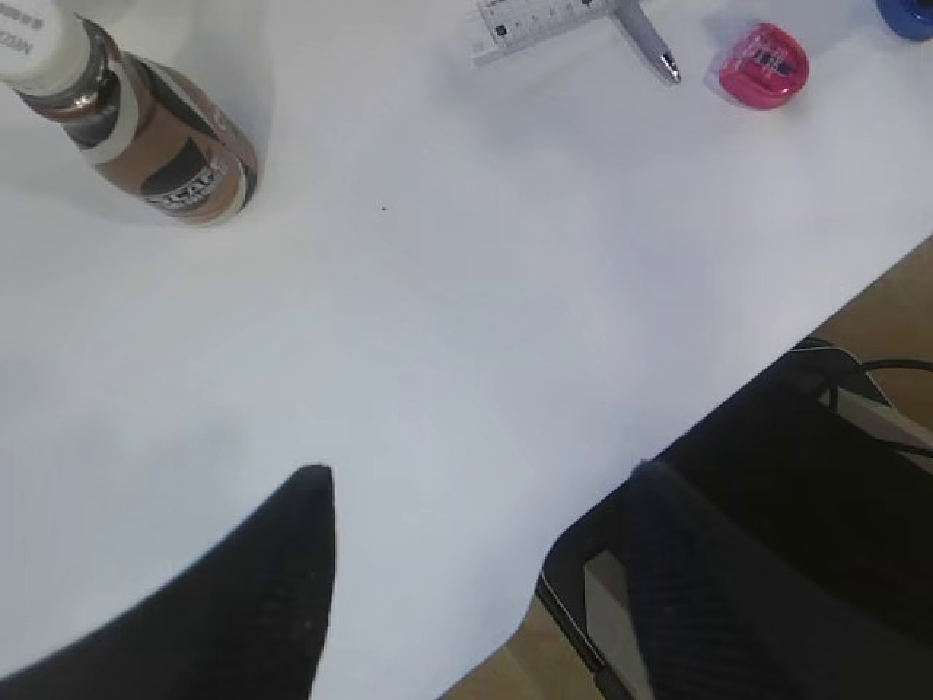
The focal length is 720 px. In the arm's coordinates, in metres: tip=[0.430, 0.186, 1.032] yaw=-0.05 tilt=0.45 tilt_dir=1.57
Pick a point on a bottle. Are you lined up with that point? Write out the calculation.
Bottle: pixel (140, 123)
Where the gripper would land: (484, 425)
Gap right in the picture: about -0.133 m
Gap up in the picture: about 0.120 m
Picture right, in the arm's axes = (cos(yaw), sin(yaw)) = (cos(-0.05), sin(-0.05)) = (0.999, -0.050)
Picture up, in the arm's axes = (-sin(yaw), cos(yaw)) = (0.050, 0.999)
Move = gap right * picture right + gap up * picture up = -0.133 * (0.999, -0.050) + 0.120 * (0.050, 0.999) = (-0.127, 0.127) m
New position = tip + move = (0.430, 0.186) + (-0.127, 0.127) = (0.303, 0.313) m
Distance to move = sqrt((-0.127)^2 + 0.127^2) = 0.180 m
Lined up (within 0.02 m)? 0.180 >= 0.02, so no
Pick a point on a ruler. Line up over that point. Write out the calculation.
Ruler: pixel (506, 28)
Where the gripper would land: (484, 425)
Gap right in the picture: about 0.011 m
Gap up in the picture: about 0.217 m
Picture right, in the arm's axes = (cos(yaw), sin(yaw)) = (cos(-0.05), sin(-0.05)) = (0.999, -0.050)
Picture up, in the arm's axes = (-sin(yaw), cos(yaw)) = (0.050, 0.999)
Move = gap right * picture right + gap up * picture up = 0.011 * (0.999, -0.050) + 0.217 * (0.050, 0.999) = (0.022, 0.216) m
New position = tip + move = (0.430, 0.186) + (0.022, 0.216) = (0.452, 0.402) m
Distance to move = sqrt(0.022^2 + 0.216^2) = 0.217 m
Lined up before the move (within 0.02 m)? 0.217 >= 0.02, so no
